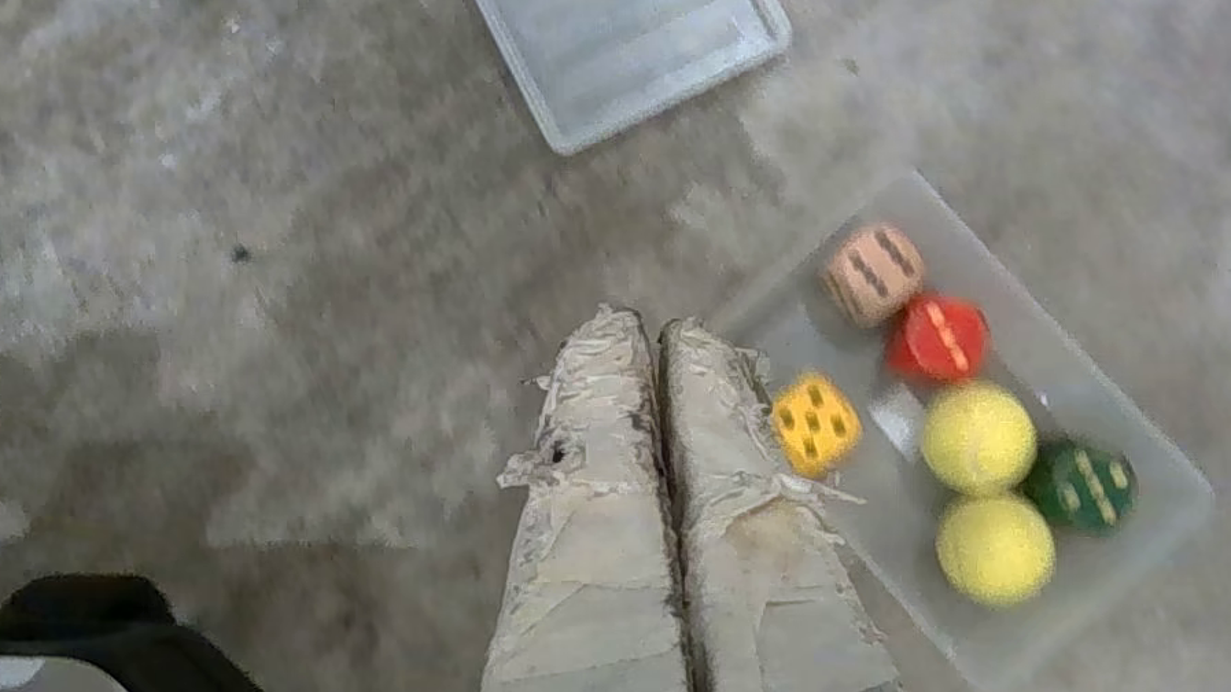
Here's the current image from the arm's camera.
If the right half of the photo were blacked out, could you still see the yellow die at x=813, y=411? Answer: no
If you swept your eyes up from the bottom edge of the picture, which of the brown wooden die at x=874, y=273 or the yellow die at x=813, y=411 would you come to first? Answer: the yellow die
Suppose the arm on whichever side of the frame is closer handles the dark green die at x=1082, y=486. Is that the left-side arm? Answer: no
